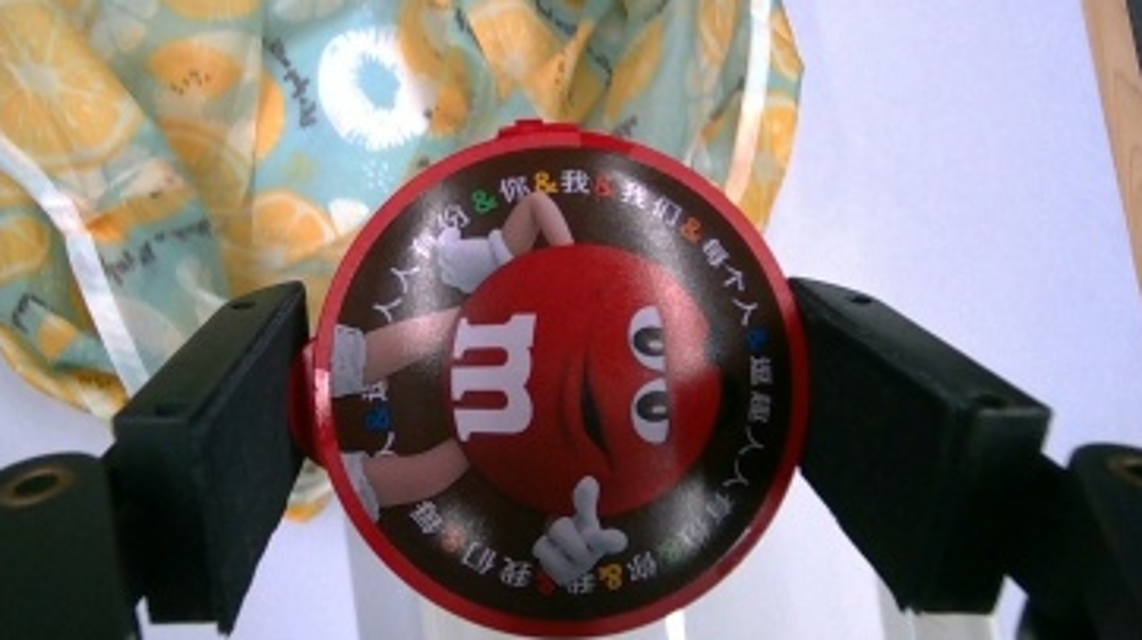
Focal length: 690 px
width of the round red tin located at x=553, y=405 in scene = 6.3 centimetres
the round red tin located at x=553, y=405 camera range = 8.5 centimetres
